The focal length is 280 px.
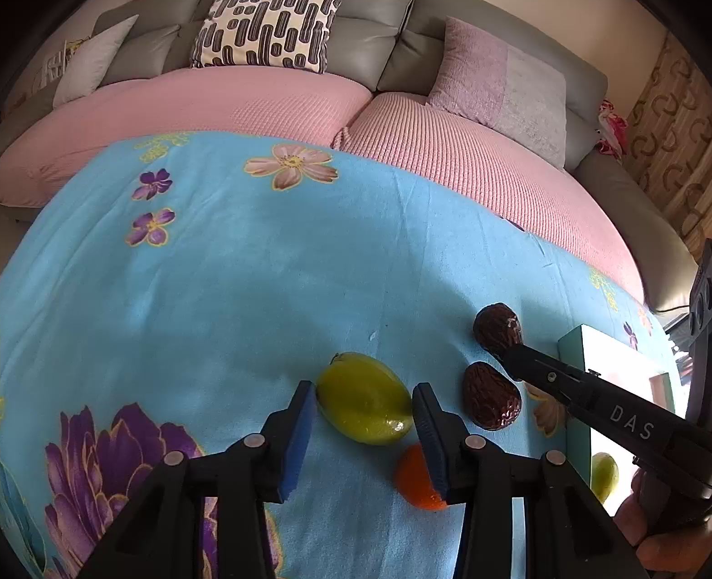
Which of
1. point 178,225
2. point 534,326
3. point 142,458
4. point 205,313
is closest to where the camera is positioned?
point 142,458

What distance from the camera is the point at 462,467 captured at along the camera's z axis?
0.063m

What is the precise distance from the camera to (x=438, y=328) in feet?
0.589

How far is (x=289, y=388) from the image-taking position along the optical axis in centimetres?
13.6

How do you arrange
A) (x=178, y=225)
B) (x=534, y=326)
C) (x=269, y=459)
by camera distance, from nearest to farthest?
(x=269, y=459)
(x=178, y=225)
(x=534, y=326)

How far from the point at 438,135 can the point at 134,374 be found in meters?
0.492

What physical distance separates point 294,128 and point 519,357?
0.382 meters

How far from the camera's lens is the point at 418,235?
0.743 ft

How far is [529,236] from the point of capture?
28.7 centimetres

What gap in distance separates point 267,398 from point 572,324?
28.4 cm

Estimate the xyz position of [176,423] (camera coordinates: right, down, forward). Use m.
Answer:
(-0.091, 0.065, 0.107)

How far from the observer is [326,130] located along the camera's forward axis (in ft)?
1.241

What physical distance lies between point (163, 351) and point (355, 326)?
11.5 cm

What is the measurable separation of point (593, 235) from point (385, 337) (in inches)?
19.75

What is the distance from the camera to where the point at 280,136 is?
328mm

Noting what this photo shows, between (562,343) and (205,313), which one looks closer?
(205,313)

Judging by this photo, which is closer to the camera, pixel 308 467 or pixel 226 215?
pixel 308 467

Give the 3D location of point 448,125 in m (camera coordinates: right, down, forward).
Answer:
(0.176, -0.323, 0.454)

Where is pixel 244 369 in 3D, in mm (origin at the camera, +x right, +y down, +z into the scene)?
(-60, 41, 135)

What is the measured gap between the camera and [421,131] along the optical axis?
1.315 ft

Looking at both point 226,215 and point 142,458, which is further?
point 226,215

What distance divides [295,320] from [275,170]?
15.5cm

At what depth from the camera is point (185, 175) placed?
0.208 m
